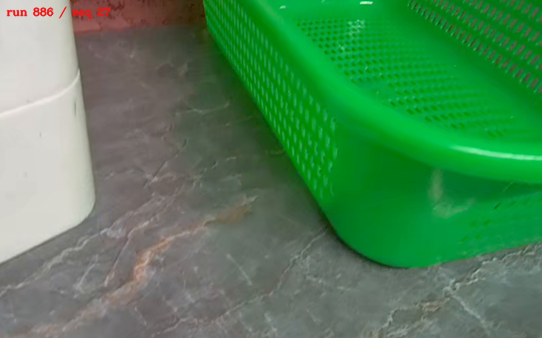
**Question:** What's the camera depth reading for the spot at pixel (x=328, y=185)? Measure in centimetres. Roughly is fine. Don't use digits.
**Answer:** Twenty-four centimetres

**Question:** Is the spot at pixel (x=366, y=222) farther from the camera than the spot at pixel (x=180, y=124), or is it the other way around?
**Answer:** The spot at pixel (x=180, y=124)

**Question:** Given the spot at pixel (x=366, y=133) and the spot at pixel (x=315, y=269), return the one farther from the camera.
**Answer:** The spot at pixel (x=315, y=269)

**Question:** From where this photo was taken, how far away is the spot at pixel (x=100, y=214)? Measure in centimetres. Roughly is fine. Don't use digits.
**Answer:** Twenty-four centimetres

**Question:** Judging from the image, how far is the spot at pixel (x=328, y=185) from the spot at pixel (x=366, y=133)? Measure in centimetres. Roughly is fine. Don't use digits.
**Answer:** Seven centimetres

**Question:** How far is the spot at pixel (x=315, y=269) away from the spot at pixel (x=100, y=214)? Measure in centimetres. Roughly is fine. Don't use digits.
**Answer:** Twelve centimetres

